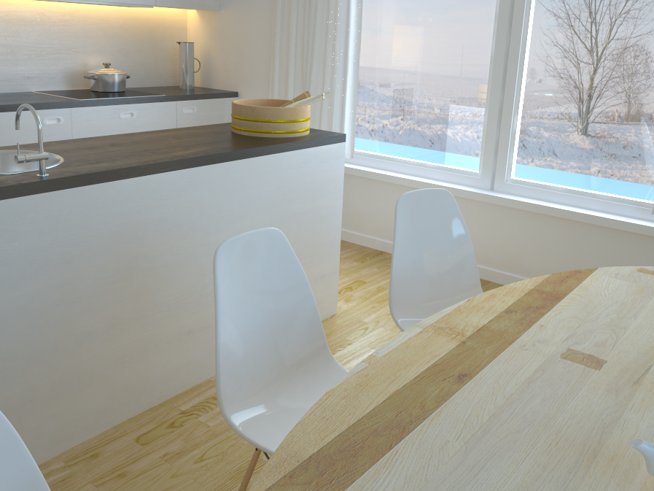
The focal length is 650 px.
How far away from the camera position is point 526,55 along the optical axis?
11.8ft

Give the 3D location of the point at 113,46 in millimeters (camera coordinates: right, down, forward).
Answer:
(-1562, -1455, 4659)

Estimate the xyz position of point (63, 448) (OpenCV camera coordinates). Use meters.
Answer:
(-0.90, 0.69, 2.26)

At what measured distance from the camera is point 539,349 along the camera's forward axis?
1531 millimetres

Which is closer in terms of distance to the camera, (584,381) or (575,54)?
(584,381)

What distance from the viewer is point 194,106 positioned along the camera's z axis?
183 inches

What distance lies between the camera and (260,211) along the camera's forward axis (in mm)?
2767

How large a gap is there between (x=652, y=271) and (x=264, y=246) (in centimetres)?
127

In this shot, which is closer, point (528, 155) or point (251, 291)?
point (251, 291)

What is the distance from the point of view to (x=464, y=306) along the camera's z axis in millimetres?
1753

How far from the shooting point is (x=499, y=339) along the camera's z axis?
61.8 inches

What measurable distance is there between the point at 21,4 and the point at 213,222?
8.48 feet

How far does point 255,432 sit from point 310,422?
441mm

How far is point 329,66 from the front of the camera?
4.23 meters

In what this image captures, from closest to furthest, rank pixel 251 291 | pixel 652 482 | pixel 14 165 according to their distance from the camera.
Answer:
pixel 652 482 → pixel 251 291 → pixel 14 165

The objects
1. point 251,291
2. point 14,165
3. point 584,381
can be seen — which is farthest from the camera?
point 14,165

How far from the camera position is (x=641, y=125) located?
10.9ft

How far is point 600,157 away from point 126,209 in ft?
8.36

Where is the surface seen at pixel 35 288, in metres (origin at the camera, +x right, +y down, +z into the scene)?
(-0.90, 0.13, 2.03)

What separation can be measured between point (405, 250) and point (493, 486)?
124 centimetres

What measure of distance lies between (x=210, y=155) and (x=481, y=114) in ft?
6.58

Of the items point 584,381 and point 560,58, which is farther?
point 560,58

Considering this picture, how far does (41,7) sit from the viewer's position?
4.19 m
